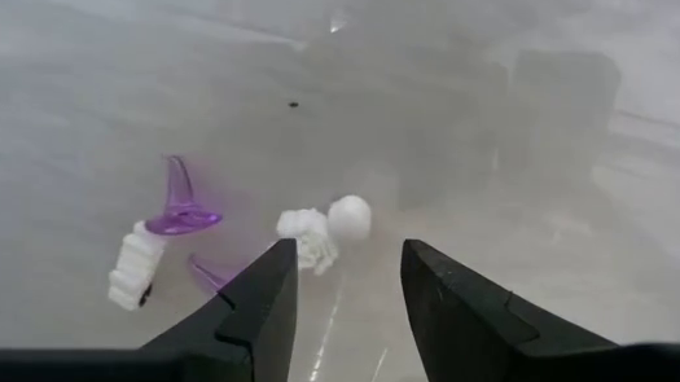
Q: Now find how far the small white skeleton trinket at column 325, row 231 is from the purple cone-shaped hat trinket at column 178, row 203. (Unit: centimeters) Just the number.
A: 4.8
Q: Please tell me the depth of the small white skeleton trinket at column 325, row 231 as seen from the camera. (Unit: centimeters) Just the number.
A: 12.8
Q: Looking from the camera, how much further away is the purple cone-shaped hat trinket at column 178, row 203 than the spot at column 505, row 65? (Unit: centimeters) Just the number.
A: 2.8
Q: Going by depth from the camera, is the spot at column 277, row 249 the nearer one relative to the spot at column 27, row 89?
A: yes
